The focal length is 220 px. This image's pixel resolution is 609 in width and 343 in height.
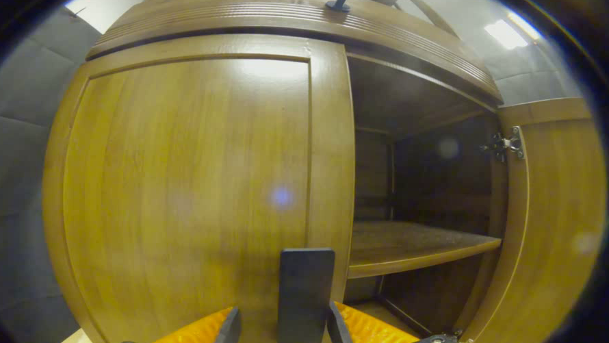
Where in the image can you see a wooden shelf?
(413, 248)

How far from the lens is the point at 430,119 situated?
0.40 metres

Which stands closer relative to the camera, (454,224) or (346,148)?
(346,148)

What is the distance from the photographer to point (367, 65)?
0.779 feet

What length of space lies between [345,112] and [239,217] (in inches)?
4.98

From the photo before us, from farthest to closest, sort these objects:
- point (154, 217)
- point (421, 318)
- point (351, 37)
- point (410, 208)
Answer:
point (410, 208) → point (421, 318) → point (351, 37) → point (154, 217)

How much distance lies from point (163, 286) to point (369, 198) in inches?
22.49

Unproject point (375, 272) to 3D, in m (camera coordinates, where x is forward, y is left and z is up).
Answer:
(0.182, -0.071, -0.106)

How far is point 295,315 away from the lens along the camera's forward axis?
12.3 cm

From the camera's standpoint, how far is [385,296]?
20.76 inches

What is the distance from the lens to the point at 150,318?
114 mm

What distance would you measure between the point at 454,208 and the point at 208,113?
18.51 inches

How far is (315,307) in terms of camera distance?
0.13m

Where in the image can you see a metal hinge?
(506, 146)

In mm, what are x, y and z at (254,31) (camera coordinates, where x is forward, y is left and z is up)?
(192, 47, 179)

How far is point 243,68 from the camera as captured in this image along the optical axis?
0.598 feet

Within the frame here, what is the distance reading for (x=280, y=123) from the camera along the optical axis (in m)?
0.17

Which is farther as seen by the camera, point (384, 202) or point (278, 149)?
point (384, 202)

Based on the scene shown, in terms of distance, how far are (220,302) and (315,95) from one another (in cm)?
20.6
